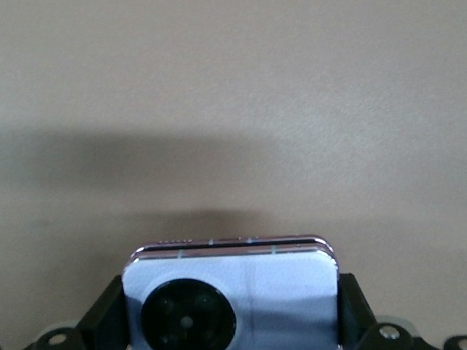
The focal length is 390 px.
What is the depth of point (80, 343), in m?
0.106
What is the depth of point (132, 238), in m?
0.217
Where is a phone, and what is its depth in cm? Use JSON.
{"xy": [232, 310], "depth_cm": 13.0}
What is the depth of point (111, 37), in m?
0.216
